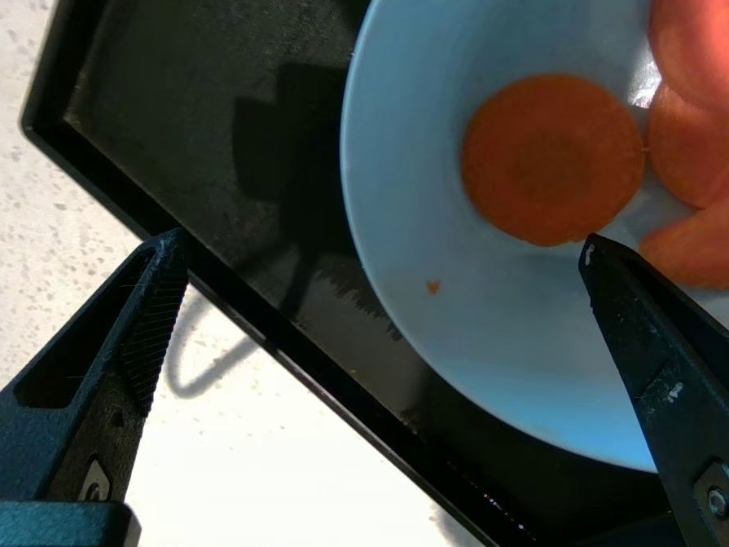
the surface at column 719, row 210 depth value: 11.2 centimetres
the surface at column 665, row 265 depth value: 11.9 centimetres
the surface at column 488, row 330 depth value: 13.1 centimetres
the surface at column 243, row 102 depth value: 16.0 centimetres
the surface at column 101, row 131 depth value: 17.8 centimetres
